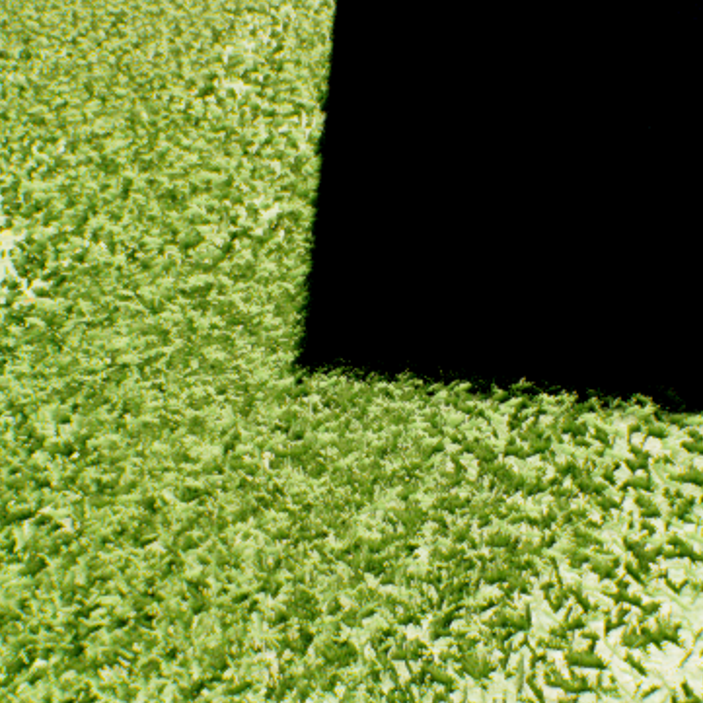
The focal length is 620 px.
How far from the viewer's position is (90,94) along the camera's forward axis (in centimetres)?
792

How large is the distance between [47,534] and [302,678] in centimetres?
155

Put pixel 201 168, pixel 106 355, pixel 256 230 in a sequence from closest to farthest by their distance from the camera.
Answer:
pixel 106 355, pixel 256 230, pixel 201 168

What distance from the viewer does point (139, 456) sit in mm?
3461

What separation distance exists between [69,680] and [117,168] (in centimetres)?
477

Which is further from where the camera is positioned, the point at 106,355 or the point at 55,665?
the point at 106,355

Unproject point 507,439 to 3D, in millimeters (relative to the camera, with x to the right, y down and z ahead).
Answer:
(787, 437, 3051)

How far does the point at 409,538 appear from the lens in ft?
9.05

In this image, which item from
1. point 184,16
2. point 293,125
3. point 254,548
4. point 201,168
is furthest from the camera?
point 184,16

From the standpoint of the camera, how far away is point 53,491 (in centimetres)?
336

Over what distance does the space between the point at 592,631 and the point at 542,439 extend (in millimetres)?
910

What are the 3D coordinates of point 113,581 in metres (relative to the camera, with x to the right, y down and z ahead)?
(-1.04, 1.02, 2.85)

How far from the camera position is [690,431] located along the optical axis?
2.91m

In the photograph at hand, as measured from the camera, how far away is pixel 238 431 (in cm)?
341

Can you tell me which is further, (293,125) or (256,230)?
(293,125)

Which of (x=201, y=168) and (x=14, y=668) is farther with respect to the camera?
(x=201, y=168)

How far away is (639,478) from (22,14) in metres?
13.2

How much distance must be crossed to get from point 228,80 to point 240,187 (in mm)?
3040

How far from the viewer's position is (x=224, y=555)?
285cm

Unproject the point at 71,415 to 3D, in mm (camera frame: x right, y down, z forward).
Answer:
(-1573, 366, 3688)

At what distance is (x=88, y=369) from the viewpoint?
13.0 feet

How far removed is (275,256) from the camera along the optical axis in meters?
4.60

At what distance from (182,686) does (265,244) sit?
3.07 meters
